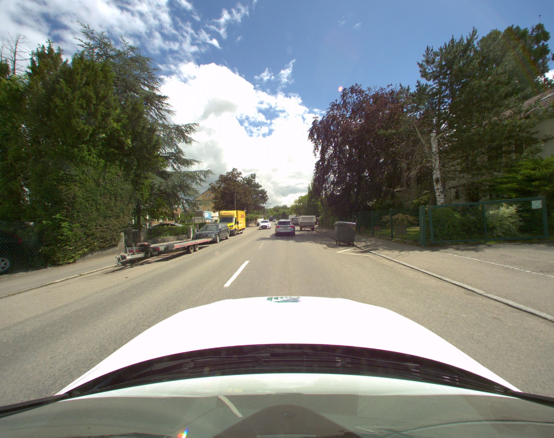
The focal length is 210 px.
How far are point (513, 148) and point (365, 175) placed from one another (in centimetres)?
916

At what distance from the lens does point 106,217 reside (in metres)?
9.90

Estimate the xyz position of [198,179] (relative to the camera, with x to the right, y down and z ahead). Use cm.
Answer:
(-655, -300, 1652)

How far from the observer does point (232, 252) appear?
379 inches

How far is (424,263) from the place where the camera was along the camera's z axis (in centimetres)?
635

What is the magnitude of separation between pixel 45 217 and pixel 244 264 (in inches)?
310

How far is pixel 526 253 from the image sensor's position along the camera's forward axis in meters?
6.30

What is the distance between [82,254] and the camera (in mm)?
9045

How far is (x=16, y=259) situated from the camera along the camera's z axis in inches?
299

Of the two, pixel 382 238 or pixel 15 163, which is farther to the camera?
pixel 382 238

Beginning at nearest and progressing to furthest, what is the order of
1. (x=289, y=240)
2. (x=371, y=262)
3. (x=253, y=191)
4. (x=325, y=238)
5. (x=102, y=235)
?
(x=371, y=262) < (x=102, y=235) < (x=289, y=240) < (x=325, y=238) < (x=253, y=191)

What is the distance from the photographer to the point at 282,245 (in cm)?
1173

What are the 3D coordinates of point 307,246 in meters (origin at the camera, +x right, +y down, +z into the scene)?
(1.41, 1.52, 11.18)

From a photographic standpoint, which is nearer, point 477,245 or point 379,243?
point 477,245

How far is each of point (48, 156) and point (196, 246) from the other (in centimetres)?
667

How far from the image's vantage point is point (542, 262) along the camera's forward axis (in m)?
5.34

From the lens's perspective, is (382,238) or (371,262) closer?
(371,262)

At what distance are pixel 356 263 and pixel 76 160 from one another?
1142cm

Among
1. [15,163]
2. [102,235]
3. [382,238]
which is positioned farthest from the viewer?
[382,238]

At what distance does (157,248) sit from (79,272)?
94.1 inches

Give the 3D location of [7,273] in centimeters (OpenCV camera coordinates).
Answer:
(-955, 192, 724)

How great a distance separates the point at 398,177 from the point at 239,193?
30351 mm

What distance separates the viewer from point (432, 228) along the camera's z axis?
8.79m
